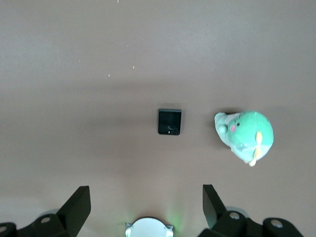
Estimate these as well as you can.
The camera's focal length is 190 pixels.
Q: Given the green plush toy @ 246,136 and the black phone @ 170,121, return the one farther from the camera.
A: That would be the black phone.
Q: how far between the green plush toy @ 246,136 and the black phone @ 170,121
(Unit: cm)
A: roughly 23.9 cm
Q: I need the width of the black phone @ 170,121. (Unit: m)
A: Maybe 0.072 m.
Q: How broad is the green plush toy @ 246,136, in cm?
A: Maybe 14.3 cm.
